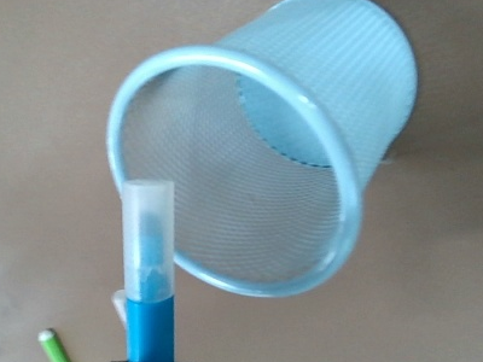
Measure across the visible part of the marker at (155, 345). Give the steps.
Actual size ≈ 1.5 cm
Opposite edges: (127, 345), (174, 345)
Size in the image = 174 - 127 = 47 px
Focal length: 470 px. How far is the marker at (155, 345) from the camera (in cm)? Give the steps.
Distance = focal length * actual size / size in the image = 470 * 1.5 / 47 = 15.0 cm
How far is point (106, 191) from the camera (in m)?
0.345
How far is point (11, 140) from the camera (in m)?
0.375
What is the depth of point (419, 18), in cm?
18.1
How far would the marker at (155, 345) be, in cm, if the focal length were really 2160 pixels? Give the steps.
Distance = focal length * actual size / size in the image = 2160 * 1.5 / 47 = 68.9 cm
